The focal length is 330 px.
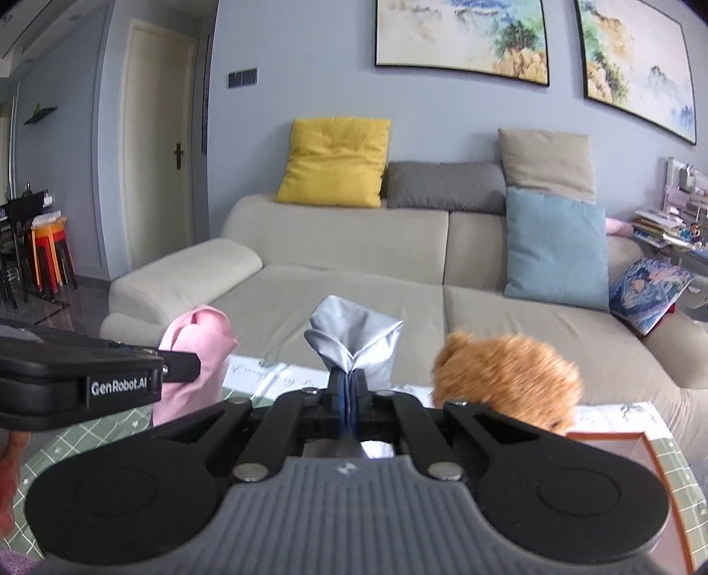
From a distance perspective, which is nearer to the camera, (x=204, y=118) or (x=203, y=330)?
(x=203, y=330)

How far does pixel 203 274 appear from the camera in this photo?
1039mm

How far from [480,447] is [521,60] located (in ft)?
5.146

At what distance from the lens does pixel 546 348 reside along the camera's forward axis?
0.635 feet

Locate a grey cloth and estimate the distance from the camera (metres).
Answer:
[354, 336], 0.135 metres

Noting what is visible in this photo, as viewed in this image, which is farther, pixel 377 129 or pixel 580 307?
pixel 377 129

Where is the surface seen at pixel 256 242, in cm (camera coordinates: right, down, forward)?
(-38.4, -23.7, 134.4)

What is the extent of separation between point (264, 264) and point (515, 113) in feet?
4.100

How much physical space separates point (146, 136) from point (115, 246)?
89.5 centimetres

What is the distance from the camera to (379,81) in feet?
3.960

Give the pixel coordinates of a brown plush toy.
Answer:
[509,381]

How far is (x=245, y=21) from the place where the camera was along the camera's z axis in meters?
1.197

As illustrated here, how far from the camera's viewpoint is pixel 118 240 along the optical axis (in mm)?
1989

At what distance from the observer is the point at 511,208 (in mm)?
1080

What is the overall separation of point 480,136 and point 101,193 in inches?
91.00

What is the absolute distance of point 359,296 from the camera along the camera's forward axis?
3.267ft

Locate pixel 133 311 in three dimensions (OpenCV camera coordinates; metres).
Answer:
(-0.639, 0.037, 0.844)

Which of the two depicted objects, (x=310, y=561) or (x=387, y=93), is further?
(x=387, y=93)

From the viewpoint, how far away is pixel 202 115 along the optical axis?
93.95 inches
